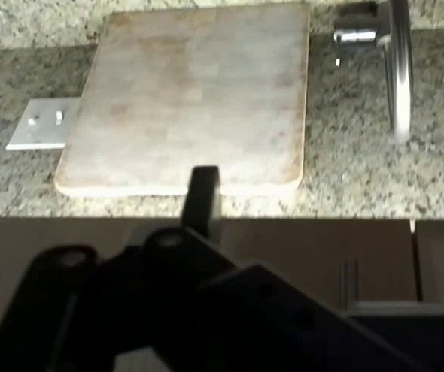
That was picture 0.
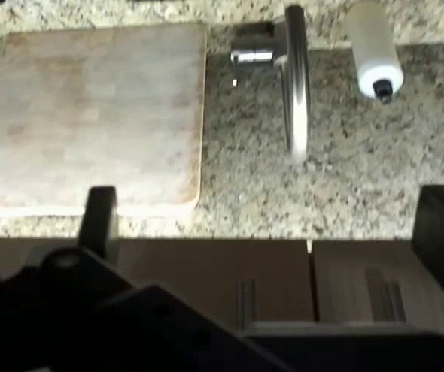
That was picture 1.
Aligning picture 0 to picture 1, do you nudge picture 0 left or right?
left
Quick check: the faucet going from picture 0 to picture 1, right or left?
left
